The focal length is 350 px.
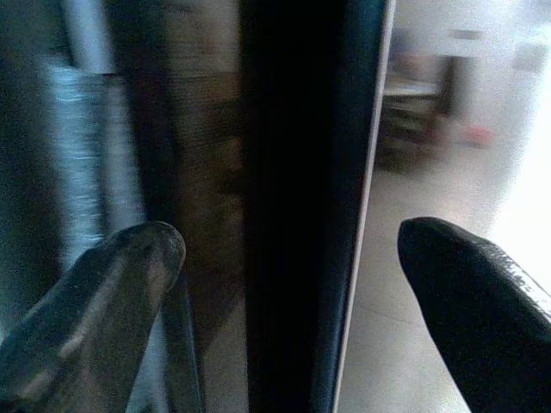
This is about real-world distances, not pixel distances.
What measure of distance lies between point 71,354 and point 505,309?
7.7cm

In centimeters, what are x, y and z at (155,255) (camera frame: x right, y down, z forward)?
(-2.6, 1.1, 7.5)

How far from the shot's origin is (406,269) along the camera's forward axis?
0.09 meters

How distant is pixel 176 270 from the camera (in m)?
0.08

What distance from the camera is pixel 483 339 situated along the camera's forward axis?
73mm

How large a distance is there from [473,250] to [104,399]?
80mm

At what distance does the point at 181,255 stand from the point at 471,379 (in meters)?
0.07

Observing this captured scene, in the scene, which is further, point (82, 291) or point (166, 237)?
point (166, 237)

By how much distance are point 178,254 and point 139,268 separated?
0.046 feet

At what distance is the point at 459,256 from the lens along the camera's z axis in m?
0.07

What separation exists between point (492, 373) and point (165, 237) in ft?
0.24

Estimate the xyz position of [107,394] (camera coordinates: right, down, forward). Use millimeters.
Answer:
(-30, 34, 62)

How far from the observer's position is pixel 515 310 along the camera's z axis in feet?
0.21

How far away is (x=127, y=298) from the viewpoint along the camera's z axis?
2.72 inches

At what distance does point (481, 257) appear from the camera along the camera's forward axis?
0.239 ft

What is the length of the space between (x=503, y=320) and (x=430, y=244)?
20mm

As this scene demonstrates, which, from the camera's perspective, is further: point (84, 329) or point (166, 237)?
point (166, 237)

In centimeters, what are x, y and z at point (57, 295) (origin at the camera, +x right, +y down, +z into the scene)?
(-3.5, 1.5, 5.6)

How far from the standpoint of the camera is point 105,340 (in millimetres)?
64

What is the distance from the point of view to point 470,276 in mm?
67
